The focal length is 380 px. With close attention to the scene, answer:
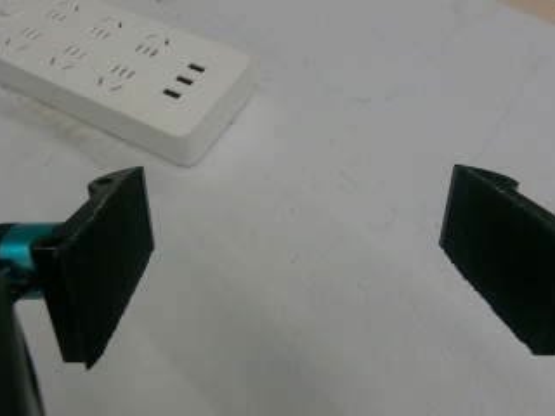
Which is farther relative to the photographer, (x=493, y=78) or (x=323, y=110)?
(x=493, y=78)

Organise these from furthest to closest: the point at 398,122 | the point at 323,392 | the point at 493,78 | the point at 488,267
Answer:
the point at 493,78, the point at 398,122, the point at 323,392, the point at 488,267

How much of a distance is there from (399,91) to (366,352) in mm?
195

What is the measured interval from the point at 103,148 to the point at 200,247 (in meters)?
0.102

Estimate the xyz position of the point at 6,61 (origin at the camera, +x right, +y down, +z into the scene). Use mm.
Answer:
(-183, -99, 247)

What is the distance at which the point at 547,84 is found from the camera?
0.981 feet

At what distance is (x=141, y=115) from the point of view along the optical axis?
0.226 meters

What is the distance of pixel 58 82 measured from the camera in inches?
9.36

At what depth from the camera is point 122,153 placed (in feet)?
0.809

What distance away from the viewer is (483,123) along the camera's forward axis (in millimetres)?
273

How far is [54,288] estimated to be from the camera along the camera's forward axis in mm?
68

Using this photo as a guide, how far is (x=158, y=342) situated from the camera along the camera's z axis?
18.6 cm

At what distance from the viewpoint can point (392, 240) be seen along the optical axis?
0.726 ft

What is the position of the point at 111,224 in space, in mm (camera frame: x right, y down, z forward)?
(-38, 4, 86)

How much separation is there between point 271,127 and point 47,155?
0.150m

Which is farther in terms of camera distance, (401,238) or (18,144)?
(18,144)

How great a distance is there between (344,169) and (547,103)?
17.3 cm
